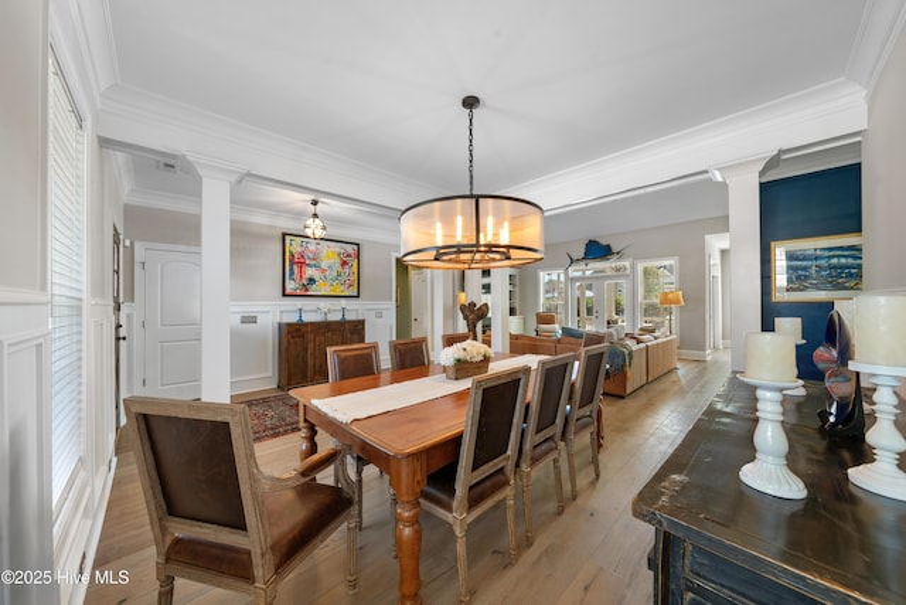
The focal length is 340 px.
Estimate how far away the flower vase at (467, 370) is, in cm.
228.5
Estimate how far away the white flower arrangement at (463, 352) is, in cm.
229.3
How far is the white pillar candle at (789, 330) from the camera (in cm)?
172.7
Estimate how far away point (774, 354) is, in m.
0.789
